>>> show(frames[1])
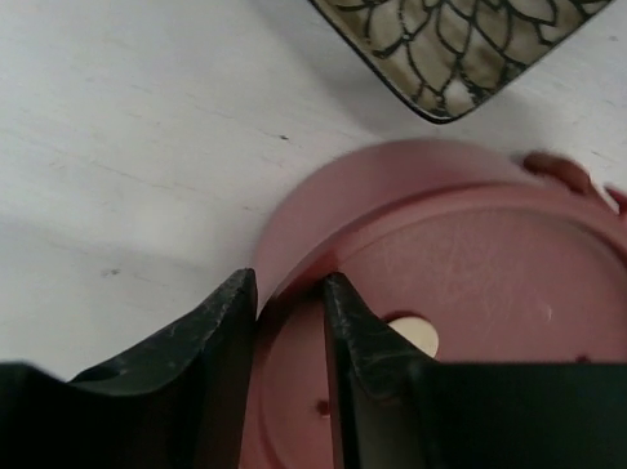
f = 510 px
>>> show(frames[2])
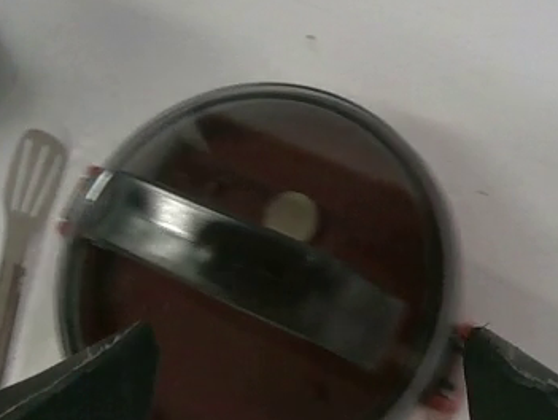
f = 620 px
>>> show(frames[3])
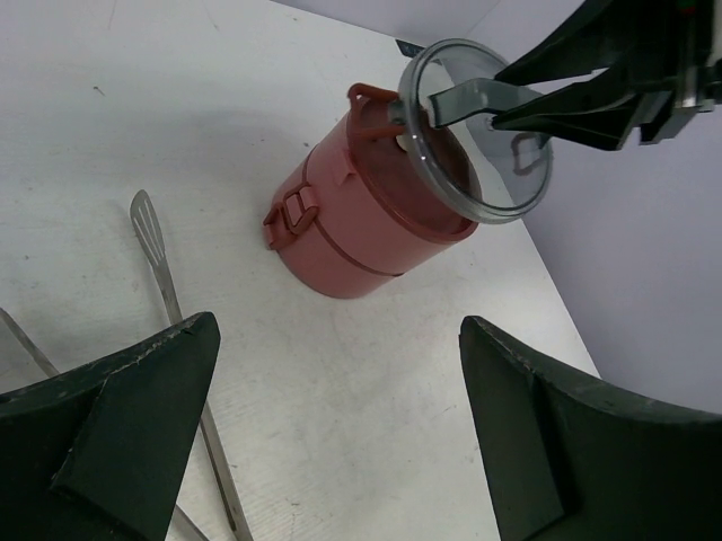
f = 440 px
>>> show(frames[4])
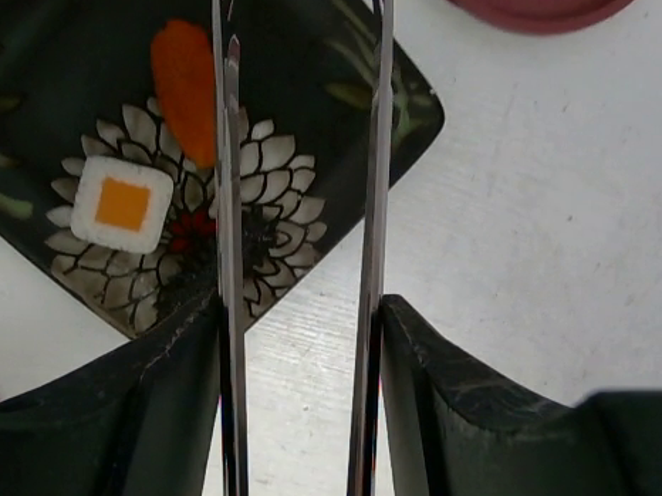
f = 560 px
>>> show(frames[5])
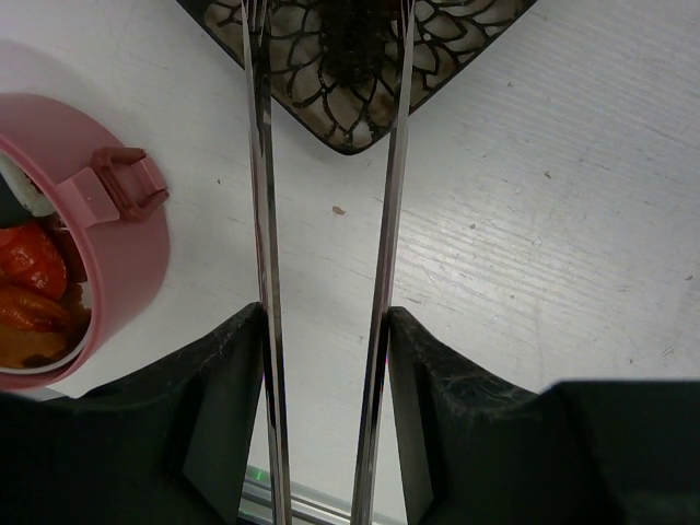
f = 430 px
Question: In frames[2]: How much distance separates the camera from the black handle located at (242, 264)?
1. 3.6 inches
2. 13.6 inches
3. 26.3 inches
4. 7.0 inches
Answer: 4

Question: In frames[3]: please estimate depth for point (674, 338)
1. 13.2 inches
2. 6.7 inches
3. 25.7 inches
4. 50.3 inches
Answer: 3

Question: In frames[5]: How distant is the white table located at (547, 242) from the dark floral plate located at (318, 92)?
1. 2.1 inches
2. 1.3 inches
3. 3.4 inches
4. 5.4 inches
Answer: 4

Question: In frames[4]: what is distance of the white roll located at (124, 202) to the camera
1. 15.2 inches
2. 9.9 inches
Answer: 2

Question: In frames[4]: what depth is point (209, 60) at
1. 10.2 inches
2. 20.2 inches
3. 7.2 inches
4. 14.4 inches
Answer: 1

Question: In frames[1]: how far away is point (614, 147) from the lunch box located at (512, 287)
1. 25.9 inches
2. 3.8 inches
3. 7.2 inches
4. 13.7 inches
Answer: 2

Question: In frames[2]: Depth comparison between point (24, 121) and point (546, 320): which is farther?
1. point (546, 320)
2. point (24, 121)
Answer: 2

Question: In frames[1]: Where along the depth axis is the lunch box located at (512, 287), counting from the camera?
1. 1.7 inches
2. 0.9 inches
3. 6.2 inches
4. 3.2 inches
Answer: 3

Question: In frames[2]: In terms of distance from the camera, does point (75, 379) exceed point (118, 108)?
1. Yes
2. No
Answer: 2

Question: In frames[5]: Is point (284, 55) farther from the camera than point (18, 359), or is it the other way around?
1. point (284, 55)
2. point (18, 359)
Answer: 2

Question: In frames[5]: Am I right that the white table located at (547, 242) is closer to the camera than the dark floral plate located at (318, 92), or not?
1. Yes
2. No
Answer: 2

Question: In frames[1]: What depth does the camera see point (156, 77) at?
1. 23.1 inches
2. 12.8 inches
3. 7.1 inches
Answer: 3

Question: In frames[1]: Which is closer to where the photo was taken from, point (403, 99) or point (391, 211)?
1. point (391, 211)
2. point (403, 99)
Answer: 1

